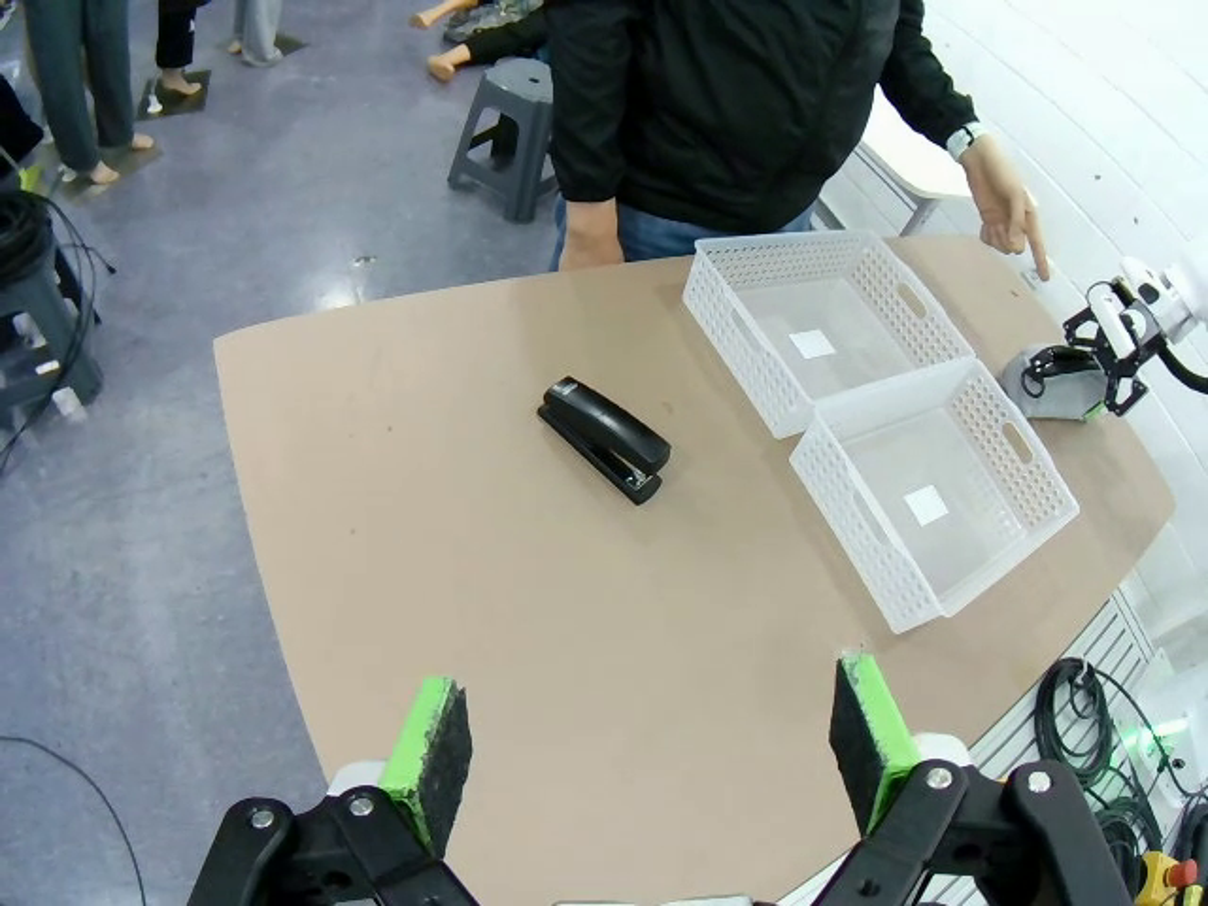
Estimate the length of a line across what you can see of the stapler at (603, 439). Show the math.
True size ≈ 5.3 cm
Opposite edges: (586, 458), (628, 412)
Apparent size = sqrt((628 - 586)^2 + (458 - 412)^2) = 62 px
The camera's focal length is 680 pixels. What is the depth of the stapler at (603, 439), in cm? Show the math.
Distance from the camera = focal length * true size / apparent size = 680 * 5.3 / 62 = 58.1 cm
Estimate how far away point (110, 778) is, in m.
1.002
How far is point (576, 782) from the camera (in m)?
0.434
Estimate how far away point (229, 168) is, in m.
1.880
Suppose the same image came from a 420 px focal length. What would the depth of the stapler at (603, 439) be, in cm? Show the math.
Distance from the camera = focal length * true size / apparent size = 420 * 5.3 / 62 = 35.9 cm
